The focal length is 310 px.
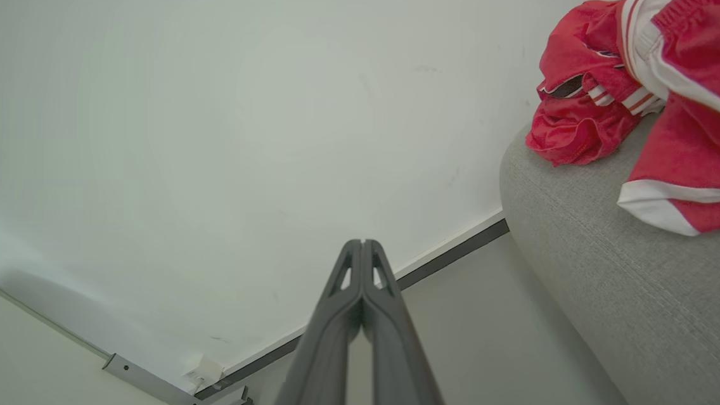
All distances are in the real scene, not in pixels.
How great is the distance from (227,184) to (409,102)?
0.429m

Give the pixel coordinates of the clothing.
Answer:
[652, 96]

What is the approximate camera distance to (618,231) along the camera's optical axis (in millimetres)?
226

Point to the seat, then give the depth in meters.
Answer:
(646,306), 0.191 meters

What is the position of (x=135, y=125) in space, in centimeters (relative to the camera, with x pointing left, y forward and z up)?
(45.8, 63.8, 15.6)

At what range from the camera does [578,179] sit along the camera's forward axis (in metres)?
0.282

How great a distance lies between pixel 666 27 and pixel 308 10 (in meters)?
0.515

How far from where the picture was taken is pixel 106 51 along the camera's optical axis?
1.891 ft

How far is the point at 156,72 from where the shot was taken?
59.4 centimetres

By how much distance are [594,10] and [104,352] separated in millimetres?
1180

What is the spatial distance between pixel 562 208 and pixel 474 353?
41.3 centimetres

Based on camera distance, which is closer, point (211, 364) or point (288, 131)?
point (288, 131)

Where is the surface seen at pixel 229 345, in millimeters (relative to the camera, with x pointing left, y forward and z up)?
(419, 940, -456)

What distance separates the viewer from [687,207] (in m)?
0.174

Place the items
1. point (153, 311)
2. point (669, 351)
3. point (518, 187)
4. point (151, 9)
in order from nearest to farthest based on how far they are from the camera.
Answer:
point (669, 351) → point (518, 187) → point (151, 9) → point (153, 311)

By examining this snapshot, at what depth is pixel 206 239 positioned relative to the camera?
2.496 feet

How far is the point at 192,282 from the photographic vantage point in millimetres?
822

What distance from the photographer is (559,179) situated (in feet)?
0.997

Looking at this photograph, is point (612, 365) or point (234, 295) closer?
point (612, 365)
